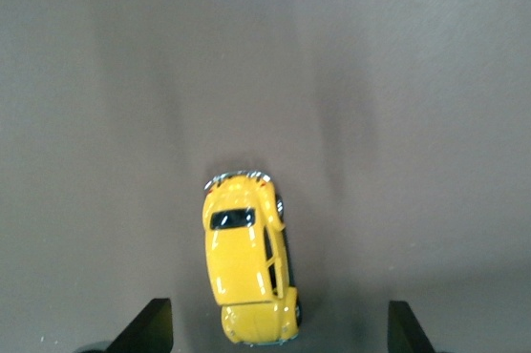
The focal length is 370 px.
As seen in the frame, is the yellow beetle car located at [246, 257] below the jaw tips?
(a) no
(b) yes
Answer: a
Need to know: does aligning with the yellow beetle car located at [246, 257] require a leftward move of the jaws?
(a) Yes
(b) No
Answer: a
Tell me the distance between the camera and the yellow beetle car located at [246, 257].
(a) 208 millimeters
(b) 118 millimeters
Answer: a
